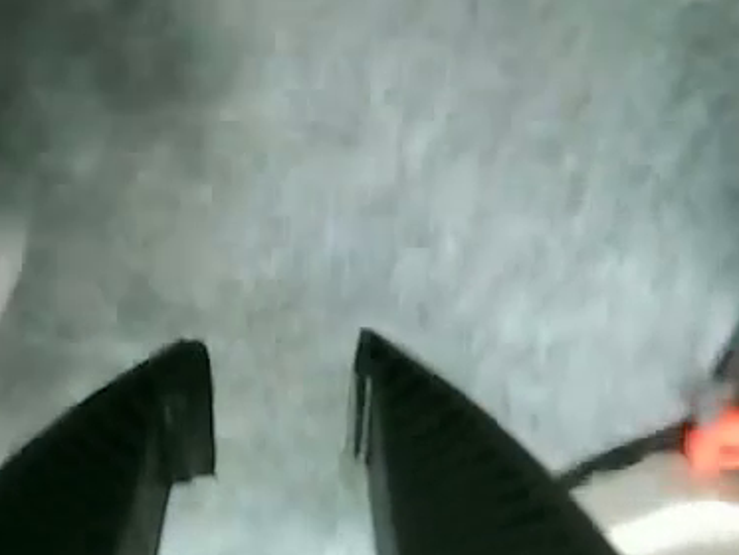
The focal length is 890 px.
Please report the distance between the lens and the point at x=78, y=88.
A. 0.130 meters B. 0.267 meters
A. 0.130 meters
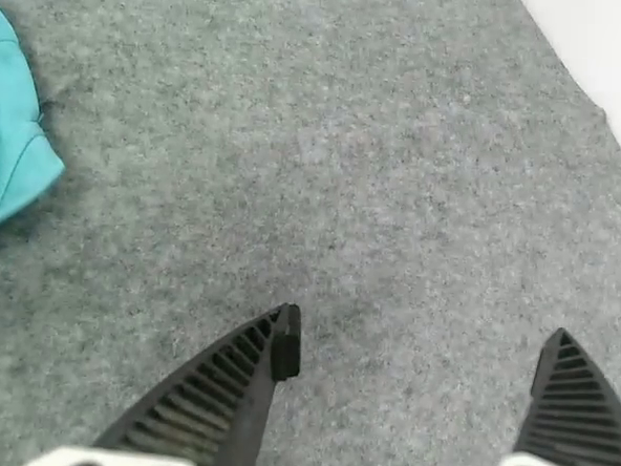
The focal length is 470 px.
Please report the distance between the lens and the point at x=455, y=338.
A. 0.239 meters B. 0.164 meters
A. 0.239 meters
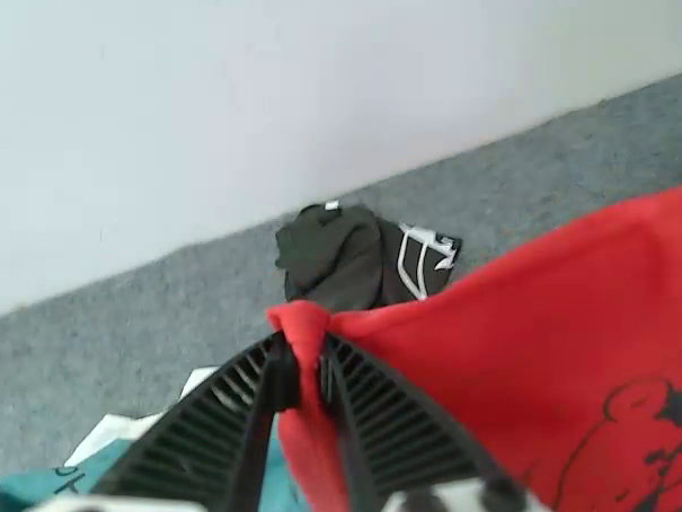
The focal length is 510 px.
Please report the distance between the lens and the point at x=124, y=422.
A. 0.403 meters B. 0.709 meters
A. 0.403 meters
